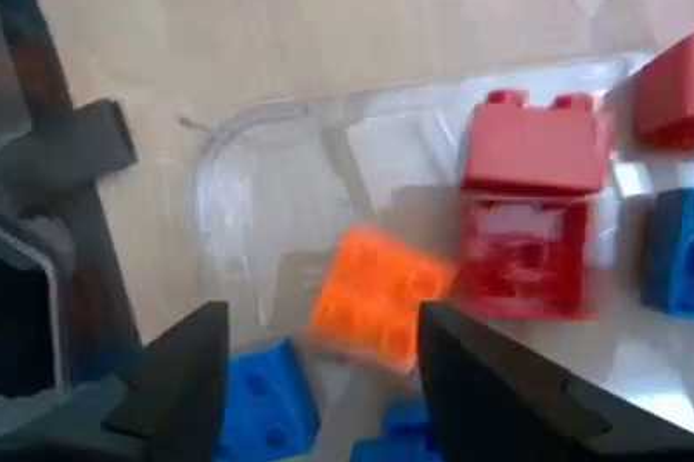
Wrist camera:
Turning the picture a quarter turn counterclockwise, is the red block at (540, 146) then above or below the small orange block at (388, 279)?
above
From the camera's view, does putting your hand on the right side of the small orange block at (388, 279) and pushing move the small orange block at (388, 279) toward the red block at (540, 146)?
no
